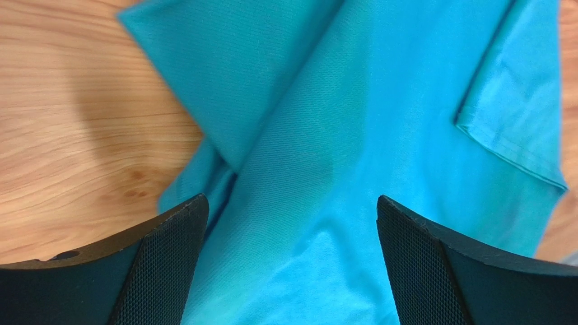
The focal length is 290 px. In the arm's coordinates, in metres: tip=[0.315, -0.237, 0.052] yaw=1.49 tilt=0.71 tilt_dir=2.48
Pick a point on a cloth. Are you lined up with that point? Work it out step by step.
Cloth: at (358, 99)
Where the gripper would land if lowered straight down: (269, 182)
Gap right in the picture ≈ 0.062 m
Gap up in the picture ≈ 0.047 m
Picture right, in the arm's axes = (cos(yaw), sin(yaw)) = (cos(1.49), sin(1.49)) = (0.081, 0.997)
Picture up, in the arm's axes = (-sin(yaw), cos(yaw)) = (-0.997, 0.081)
Move = gap right × picture right + gap up × picture up = 0.062 × (0.081, 0.997) + 0.047 × (-0.997, 0.081) = (-0.042, 0.066) m
Target = tip + move = (0.315, -0.237) + (-0.042, 0.066) = (0.273, -0.171) m
Length of the move = √((-0.042)² + 0.066²) = 0.078 m
Lined up (within 0.02 m)? 0.078 ≥ 0.02, so no
